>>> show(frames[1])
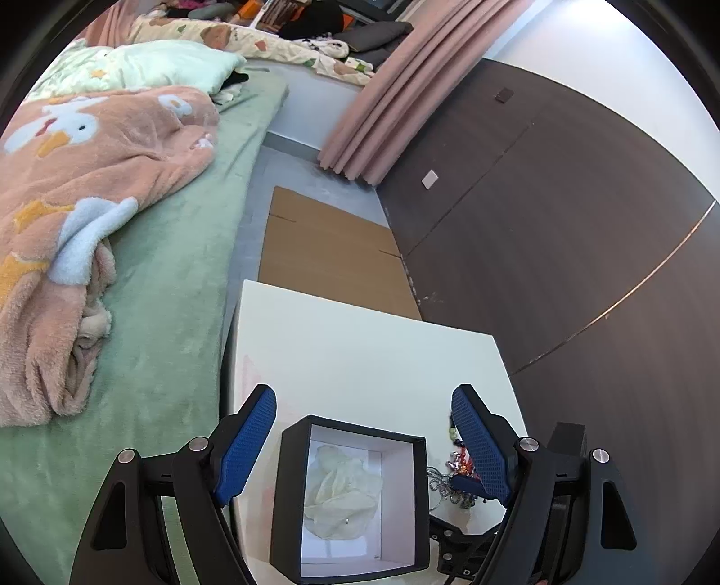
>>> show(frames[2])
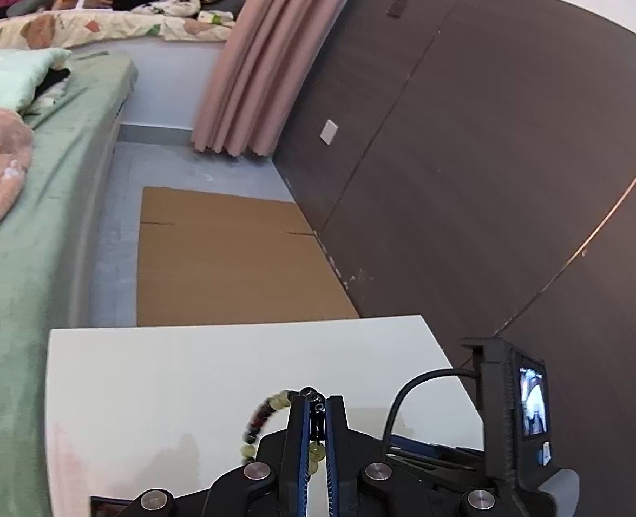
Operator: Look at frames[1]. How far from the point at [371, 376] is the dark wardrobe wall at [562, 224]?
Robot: 79.9 cm
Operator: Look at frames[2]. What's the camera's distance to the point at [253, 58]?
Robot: 122.4 cm
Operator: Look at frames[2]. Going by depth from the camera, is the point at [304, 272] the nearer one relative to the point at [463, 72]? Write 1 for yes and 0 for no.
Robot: 0
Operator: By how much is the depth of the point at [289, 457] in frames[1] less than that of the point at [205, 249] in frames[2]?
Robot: 86.2 cm
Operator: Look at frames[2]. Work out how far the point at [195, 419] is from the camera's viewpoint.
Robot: 22.0 cm
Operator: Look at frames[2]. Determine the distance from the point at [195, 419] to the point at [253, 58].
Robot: 141.9 cm
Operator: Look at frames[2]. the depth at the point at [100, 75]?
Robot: 75.8 cm
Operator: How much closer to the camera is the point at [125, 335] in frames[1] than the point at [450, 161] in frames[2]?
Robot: 64.8 cm
